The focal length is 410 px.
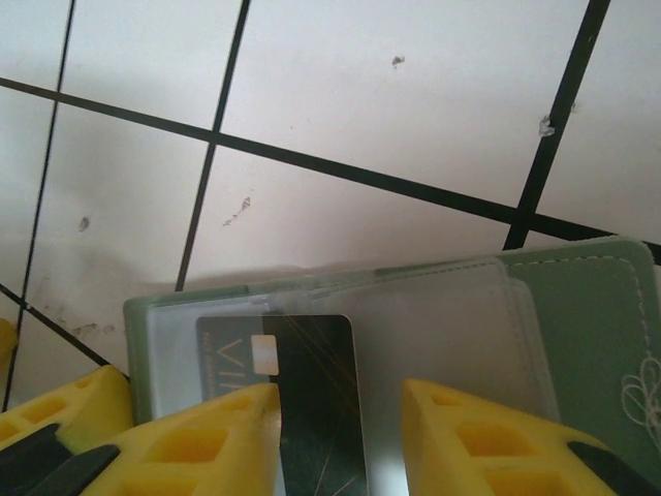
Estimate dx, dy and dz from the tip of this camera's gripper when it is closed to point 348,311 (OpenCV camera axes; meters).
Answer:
(0.003, -0.018, 0.022)

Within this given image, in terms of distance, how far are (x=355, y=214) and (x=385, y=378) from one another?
0.147 feet

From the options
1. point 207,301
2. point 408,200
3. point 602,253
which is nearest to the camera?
point 602,253

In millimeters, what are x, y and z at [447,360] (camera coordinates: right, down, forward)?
(29, 26, 100)

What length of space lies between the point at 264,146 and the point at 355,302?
56 mm

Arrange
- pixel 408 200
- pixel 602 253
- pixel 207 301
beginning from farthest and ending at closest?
pixel 207 301 → pixel 408 200 → pixel 602 253

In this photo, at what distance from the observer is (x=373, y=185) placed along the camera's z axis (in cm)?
11.1

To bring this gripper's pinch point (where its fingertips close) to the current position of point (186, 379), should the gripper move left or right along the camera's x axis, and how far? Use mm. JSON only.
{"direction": "left", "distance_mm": 53}

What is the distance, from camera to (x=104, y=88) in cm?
16.6

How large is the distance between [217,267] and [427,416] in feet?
0.294

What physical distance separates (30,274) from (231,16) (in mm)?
155

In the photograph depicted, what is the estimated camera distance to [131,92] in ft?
0.518

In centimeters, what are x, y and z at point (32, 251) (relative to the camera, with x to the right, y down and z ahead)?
(-14.4, 0.0, 19.5)

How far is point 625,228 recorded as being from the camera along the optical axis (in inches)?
3.32

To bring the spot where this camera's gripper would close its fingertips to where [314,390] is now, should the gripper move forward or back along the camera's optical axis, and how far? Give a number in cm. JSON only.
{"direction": "forward", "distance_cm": 2.3}

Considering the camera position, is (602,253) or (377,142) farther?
(377,142)

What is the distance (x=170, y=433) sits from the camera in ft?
0.227

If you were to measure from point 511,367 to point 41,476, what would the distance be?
0.123 m

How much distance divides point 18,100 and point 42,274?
87 millimetres

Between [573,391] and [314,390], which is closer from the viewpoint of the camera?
[573,391]

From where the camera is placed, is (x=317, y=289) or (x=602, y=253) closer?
(x=602, y=253)

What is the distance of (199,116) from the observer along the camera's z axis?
0.141 meters

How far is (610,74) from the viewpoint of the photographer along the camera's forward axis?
85mm

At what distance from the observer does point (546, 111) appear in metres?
0.091

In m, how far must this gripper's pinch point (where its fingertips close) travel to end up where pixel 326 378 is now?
0.021

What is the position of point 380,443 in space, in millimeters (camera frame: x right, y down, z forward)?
(13, 51, 108)

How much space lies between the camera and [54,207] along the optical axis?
0.184 m
